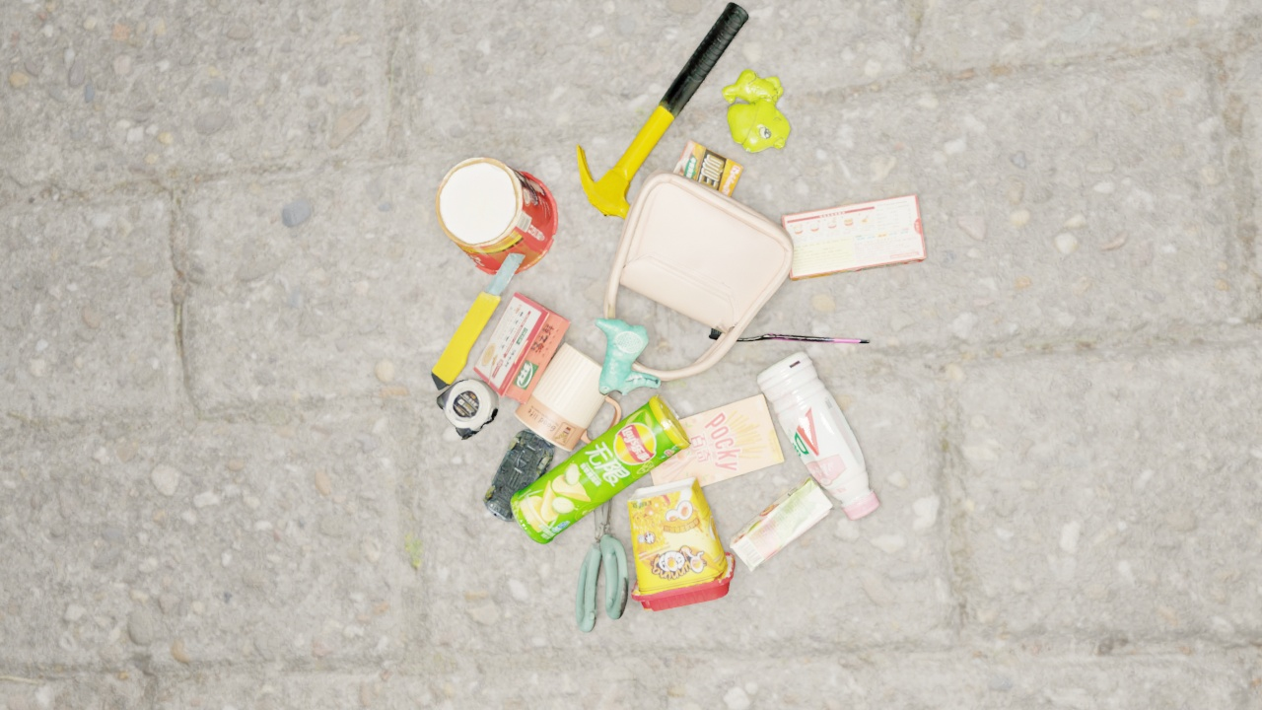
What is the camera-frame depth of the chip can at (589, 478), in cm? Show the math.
Edges: (520, 526), (676, 418)
True size across the line of sight ~ 22.0 cm
Size in pixels = sqrt((676 - 520)**2 + (526 - 418)**2) = 190 px
Focal length ~ 900 px
Distance = focal length * true size / size in pixels = 900 * 22.0 / 190 = 104.2 cm
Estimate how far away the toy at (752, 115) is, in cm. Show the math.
Edges: (746, 68), (762, 150)
True size across the line of sight ~ 10.1 cm
Size in pixels = sqrt((762 - 746)**2 + (150 - 68)**2) = 84 px
Distance = focal length * true size / size in pixels = 900 * 10.1 / 84 = 108.2 cm
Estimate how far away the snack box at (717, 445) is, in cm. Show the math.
Edges: (650, 473), (776, 433)
True size across the line of sight ~ 15.8 cm
Size in pixels = sqrt((776 - 650)**2 + (473 - 433)**2) = 132 px
Distance = focal length * true size / size in pixels = 900 * 15.8 / 132 = 107.7 cm
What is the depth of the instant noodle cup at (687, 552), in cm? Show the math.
Edges: (681, 480), (680, 606)
True size across the line of sight ~ 14.3 cm
Size in pixels = sqrt((681 - 680)**2 + (606 - 480)**2) = 126 px
Distance = focal length * true size / size in pixels = 900 * 14.3 / 126 = 102.1 cm
